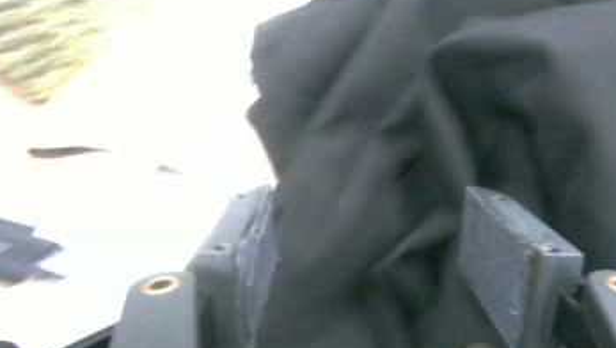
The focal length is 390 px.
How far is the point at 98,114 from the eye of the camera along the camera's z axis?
0.784 feet

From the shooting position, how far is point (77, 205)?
0.21 meters

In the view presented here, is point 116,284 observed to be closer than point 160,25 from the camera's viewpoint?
Yes

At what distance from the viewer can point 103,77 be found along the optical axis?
0.25 metres

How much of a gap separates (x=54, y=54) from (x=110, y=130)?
0.05 m

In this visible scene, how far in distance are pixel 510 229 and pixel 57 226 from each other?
8.63 inches

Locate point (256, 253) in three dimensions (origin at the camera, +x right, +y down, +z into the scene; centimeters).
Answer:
(-1.0, 1.6, 8.0)

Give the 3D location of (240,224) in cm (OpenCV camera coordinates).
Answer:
(-1.4, 1.1, 8.1)

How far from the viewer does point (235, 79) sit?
240 mm

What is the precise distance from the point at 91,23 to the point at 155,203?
0.390ft

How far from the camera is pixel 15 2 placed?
201 millimetres

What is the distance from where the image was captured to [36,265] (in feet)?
0.66

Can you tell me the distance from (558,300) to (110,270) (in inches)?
7.61

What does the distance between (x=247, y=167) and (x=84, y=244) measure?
0.300 feet

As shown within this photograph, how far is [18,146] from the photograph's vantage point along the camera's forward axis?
0.769 ft

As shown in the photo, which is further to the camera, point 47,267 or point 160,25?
point 160,25

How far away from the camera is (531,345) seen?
6.8 centimetres

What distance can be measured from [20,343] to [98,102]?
136mm

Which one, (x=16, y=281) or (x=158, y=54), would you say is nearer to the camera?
(x=16, y=281)

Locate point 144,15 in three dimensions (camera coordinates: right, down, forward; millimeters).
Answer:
(-109, -107, 268)

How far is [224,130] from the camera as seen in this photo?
0.22 m
